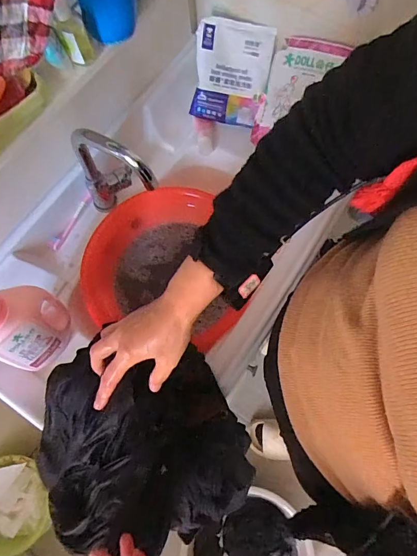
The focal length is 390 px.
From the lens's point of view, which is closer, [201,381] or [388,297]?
[388,297]

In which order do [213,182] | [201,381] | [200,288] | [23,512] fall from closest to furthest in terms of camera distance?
[200,288] → [201,381] → [213,182] → [23,512]

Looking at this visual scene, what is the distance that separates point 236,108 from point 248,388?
90.0 cm

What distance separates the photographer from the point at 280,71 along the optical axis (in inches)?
31.69

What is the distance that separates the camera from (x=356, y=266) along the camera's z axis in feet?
1.183

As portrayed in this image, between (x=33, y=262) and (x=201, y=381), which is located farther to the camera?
(x=33, y=262)

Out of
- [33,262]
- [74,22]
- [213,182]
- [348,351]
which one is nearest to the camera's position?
[348,351]

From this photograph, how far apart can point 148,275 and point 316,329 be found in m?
0.536

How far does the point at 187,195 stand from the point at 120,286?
0.243 m

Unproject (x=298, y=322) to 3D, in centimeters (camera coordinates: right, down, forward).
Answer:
(9.7, 4.8, 41.2)

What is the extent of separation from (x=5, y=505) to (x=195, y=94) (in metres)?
1.157

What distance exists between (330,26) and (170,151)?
15.40 inches

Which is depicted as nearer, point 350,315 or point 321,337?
point 350,315

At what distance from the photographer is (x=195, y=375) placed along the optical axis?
605 millimetres

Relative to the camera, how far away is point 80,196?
795mm

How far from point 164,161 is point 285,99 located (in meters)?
0.288

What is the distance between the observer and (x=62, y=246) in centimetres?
80.2

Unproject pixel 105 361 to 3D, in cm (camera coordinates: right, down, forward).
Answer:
(-12.3, 10.2, 46.8)

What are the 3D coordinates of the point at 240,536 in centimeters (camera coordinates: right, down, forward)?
(9.5, 77.3, 111.4)

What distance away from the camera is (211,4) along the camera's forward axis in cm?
79.1

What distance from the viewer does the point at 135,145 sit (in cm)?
86.1

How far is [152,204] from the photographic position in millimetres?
848

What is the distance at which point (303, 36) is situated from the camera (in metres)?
0.763
